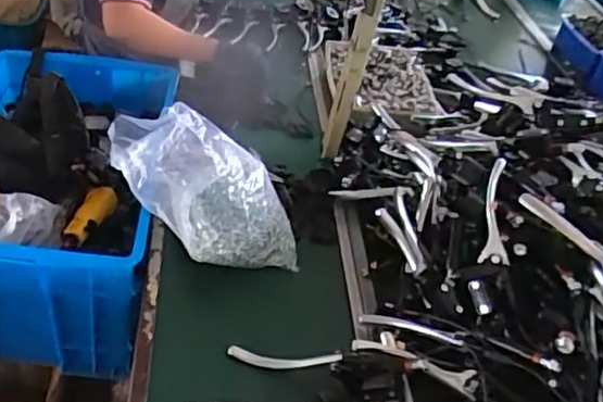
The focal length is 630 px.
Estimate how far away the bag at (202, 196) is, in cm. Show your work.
Opposite edges: (144, 118), (286, 270)
Physical size ≈ 29.7 cm
Apparent size = √((286 - 144)² + (270 - 118)²) = 208 px
Distance from the camera = focal length · physical size / apparent size = 630 · 29.7 / 208 = 90.0 cm
